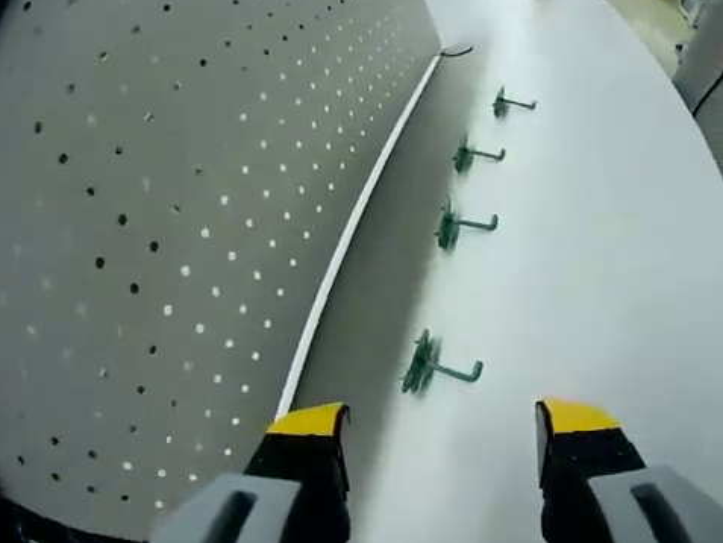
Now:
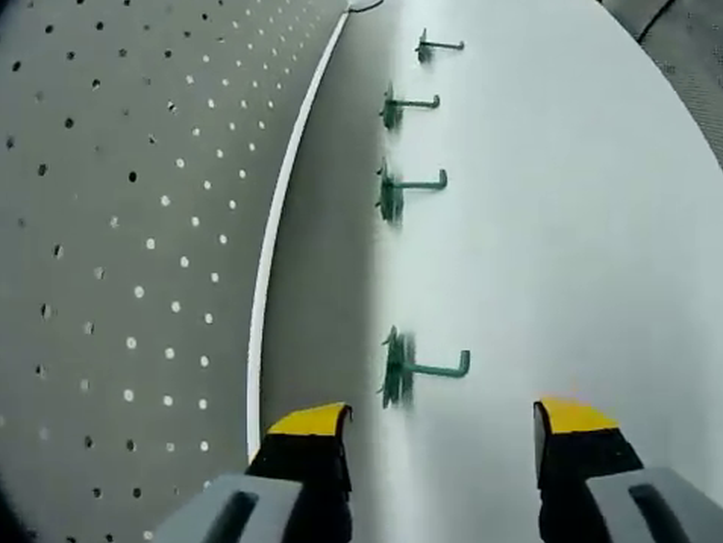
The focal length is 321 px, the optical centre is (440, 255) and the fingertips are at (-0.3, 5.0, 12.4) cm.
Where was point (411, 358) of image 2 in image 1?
[435, 359]
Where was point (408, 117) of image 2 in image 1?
[476, 165]
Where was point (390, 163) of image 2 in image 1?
[454, 201]
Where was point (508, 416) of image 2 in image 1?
[511, 422]
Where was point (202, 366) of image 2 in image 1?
[252, 358]
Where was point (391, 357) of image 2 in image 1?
[419, 353]
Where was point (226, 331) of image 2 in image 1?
[279, 334]
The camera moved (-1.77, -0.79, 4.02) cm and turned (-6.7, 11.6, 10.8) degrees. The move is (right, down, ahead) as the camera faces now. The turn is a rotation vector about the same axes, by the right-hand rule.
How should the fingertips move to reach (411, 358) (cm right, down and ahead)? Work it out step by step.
Match in image 1: (435, 359)
Lens distortion: small
Without the rotation = (435, 359) rotated by (6.7, -11.6, -10.8) degrees = (386, 326)
Disparity in y = 326 - 358 = -32 px
Pixels from centre = 326 - 255 = 71 px
Depth = (focal length * move down - pixels from centre * move ahead) / disparity = (321 * (-0.79) - 71 * 4.02) / (-32) = (-253.59 - 285.42) / (-32) = -539.01 / (-32) = 16.8 cm
Right of the camera ≈ -1.6 cm
Down from the camera ≈ 5.6 cm
From the fingertips = (right, down, depth) - fingertips = (-1.6, 5.6, 16.8) - (-0.3, 5.0, 12.4) = (-1.3, 0.6, 4.4) cm
Would the fingertips close on that exact spot? no
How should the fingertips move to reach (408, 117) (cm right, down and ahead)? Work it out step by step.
Match in image 1: (476, 165)
Lens distortion: too large to triangulate
Depth ≈ 24.3 cm
Right of the camera ≈ -2.6 cm
Down from the camera ≈ -11.2 cm
From the fingertips = (right, down, depth) - fingertips = (-2.6, -11.2, 24.3) - (-0.3, 5.0, 12.4) = (-2.3, -16.2, 11.9) cm
Would the fingertips close on that exact spot? no
